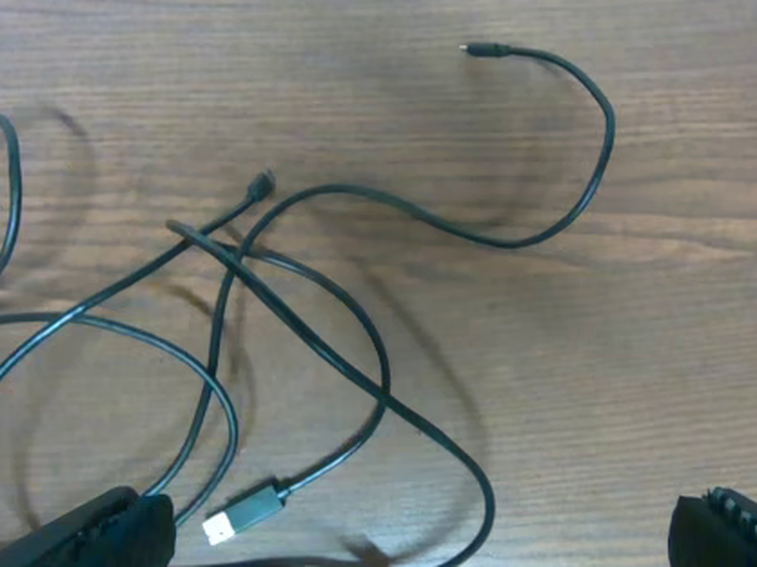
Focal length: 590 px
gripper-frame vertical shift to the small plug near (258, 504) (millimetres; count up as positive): -144
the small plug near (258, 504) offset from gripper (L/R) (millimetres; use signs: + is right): -83
